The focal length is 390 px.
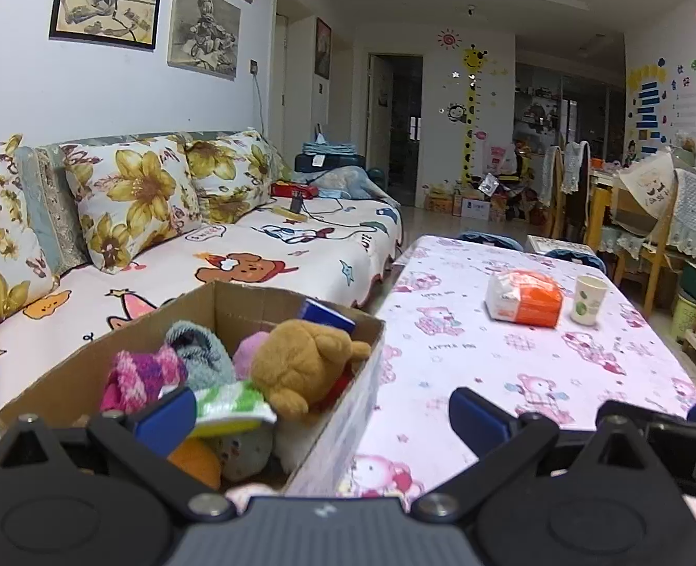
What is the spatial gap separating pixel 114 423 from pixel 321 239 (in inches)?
46.33

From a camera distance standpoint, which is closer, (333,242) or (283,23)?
(333,242)

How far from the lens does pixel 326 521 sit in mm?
53

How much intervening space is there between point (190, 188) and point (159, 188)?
0.577 ft

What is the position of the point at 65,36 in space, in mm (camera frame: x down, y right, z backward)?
(-748, -811, -745)

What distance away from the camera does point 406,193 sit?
425.0 centimetres

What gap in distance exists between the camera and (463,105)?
3.449 m

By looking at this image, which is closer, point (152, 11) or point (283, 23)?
point (152, 11)

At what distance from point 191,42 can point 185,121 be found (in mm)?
359

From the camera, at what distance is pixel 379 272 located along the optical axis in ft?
4.276

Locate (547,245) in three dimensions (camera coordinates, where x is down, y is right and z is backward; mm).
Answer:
(-125, 637, -1122)

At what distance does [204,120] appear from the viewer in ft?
5.030

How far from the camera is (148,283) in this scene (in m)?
0.791

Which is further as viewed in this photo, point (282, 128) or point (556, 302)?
point (282, 128)

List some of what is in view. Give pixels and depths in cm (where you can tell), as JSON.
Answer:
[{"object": "sofa", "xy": [222, 256], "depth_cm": 102.3}, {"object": "blue carton", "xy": [327, 315]}, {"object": "cardboard box", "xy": [342, 413], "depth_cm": 22.7}, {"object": "brown plush bear", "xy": [305, 366], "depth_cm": 24.0}, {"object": "grey sock", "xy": [198, 352], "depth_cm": 32.5}, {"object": "pink fuzzy sock", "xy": [139, 382], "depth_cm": 24.1}]

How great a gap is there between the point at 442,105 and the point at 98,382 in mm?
3914

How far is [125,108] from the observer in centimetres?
108.2

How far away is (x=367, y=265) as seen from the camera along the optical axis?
1200 millimetres
